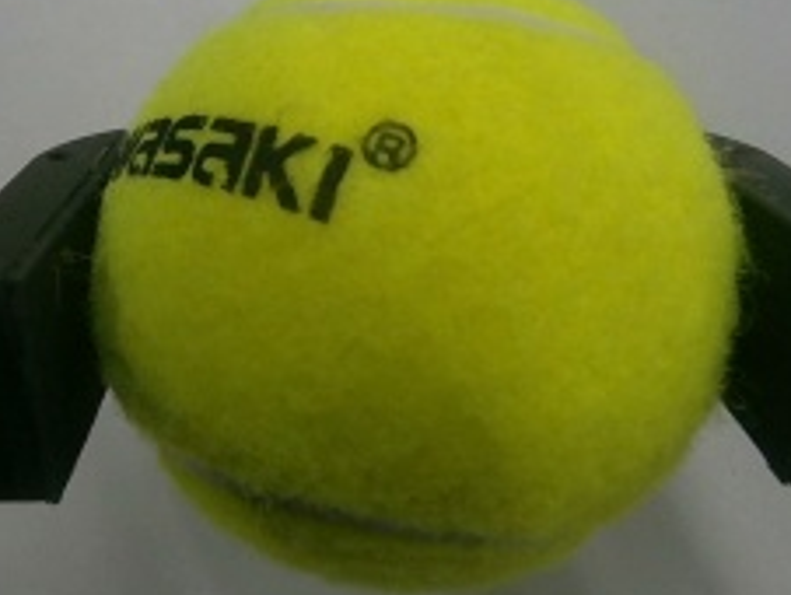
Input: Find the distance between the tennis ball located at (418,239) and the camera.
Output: In this image, the depth of the tennis ball located at (418,239) is roughly 2.6in.
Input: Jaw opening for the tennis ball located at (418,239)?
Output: The width across the tennis ball located at (418,239) works out to 2.6in.
